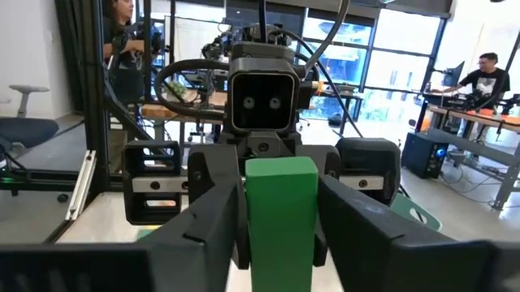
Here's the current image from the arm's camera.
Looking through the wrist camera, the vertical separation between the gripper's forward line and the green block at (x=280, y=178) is 13mm up.
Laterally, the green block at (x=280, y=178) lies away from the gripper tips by 3mm left.
